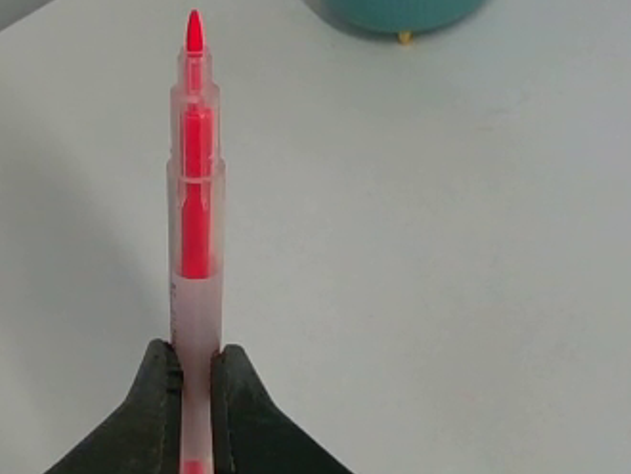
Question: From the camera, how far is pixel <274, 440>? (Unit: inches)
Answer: 3.7 inches.

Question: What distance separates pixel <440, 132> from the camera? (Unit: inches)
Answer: 21.0 inches.

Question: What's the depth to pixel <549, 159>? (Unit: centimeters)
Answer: 51.3 centimeters.

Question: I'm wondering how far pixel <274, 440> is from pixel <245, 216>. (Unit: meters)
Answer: 0.423 meters.

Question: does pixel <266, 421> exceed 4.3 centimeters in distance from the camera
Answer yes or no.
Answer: Yes.

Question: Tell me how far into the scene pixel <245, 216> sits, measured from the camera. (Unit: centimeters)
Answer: 51.4 centimeters.

